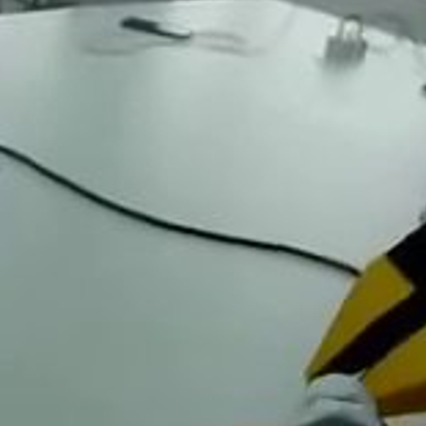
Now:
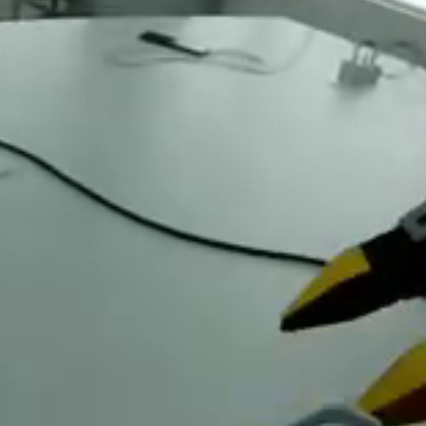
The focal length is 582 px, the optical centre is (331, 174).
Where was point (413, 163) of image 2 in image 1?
[406, 137]
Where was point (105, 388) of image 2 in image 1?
[100, 391]
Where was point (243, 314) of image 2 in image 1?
[237, 305]
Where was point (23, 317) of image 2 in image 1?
[12, 321]
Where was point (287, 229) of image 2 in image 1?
[279, 215]
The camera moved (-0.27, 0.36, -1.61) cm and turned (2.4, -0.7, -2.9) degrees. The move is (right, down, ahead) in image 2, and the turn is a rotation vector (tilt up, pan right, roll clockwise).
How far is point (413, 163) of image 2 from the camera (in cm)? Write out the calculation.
In image 1: (406, 137)
Lens distortion: small
Without the rotation = (406, 137) rotated by (-2.4, 0.7, 2.9) degrees = (414, 165)
Parallax in y = 165 − 163 = 2 px, too small to triangulate
Depth ≈ 102.2 cm
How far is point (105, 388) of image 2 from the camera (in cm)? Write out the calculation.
In image 1: (100, 391)
Lens distortion: too large to triangulate
Depth ≈ 35.9 cm
